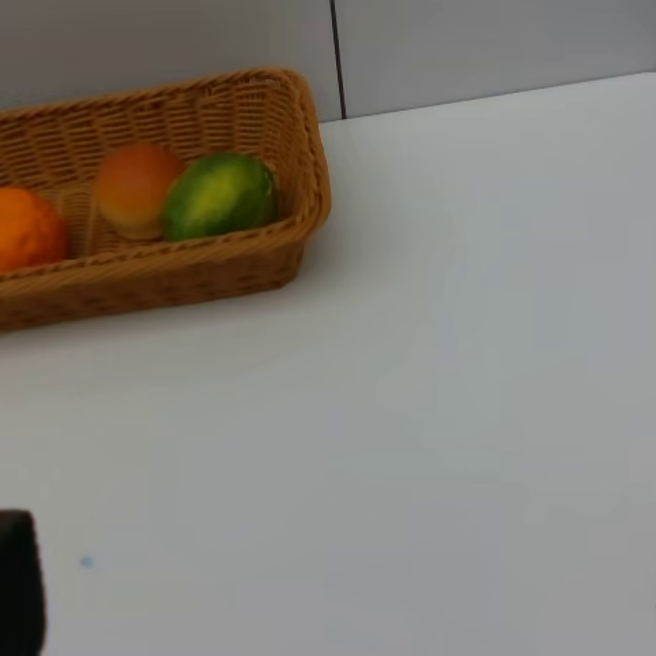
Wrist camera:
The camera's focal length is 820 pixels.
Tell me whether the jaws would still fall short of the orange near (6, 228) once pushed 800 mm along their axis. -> No.
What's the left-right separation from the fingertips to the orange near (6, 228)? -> 19.6 cm to the left.
